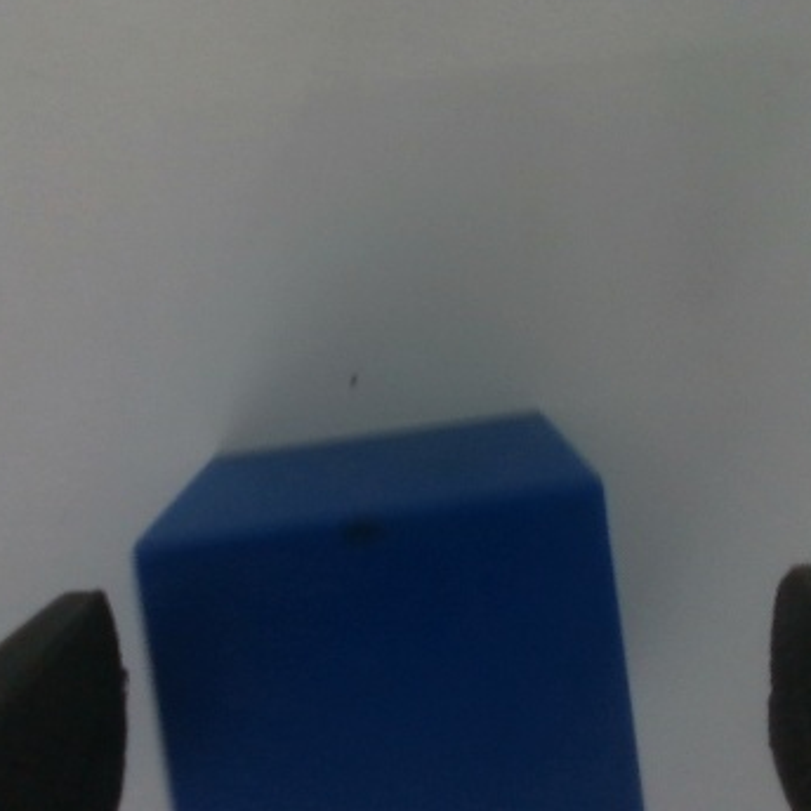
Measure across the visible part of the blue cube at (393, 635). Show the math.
Physical span ≈ 5.7 cm
Edges: (152, 665), (615, 608)
Span in the image = √((615 − 152)² + (665 − 608)²) = 466 px
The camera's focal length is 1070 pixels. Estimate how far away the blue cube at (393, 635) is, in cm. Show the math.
Depth = focal length × physical span / span in the image = 1070 × 5.7 / 466 = 13.1 cm
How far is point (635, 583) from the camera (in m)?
0.178
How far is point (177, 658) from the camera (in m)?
0.129
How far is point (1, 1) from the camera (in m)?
0.162
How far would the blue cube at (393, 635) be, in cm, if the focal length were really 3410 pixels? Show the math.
Depth = focal length × physical span / span in the image = 3410 × 5.7 / 466 = 41.7 cm
